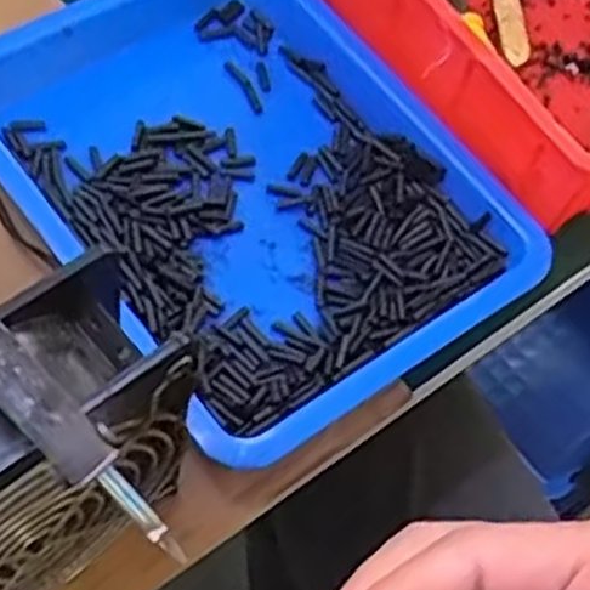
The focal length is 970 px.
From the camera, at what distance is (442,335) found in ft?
1.30

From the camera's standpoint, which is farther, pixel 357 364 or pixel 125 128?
pixel 125 128

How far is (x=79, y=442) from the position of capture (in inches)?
8.64

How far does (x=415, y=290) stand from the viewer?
40.6cm

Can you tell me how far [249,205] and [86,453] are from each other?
21.6 cm

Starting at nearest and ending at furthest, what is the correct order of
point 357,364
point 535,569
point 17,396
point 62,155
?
1. point 17,396
2. point 535,569
3. point 357,364
4. point 62,155

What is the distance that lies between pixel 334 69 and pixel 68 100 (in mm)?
121

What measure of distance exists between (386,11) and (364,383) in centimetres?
17.1

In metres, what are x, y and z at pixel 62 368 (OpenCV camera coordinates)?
(-0.063, 0.020, 0.259)

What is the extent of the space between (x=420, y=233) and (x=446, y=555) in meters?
0.20

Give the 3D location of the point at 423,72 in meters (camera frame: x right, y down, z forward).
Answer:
(0.056, -0.097, 0.443)

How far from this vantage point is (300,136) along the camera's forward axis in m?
0.45

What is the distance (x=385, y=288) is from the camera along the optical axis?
406 mm

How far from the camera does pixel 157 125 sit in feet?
1.41

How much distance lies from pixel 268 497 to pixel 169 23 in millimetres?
240

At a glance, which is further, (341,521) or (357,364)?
(341,521)

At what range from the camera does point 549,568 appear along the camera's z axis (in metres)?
0.24

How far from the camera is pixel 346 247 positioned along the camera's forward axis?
1.362 ft

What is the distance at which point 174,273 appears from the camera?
39.0 centimetres

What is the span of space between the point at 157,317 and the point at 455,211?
14.1 centimetres

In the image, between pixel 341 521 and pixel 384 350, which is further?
pixel 341 521

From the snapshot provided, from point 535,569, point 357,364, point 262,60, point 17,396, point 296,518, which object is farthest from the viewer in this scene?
point 296,518

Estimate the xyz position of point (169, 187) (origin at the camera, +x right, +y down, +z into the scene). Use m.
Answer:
(-0.053, -0.045, 0.413)
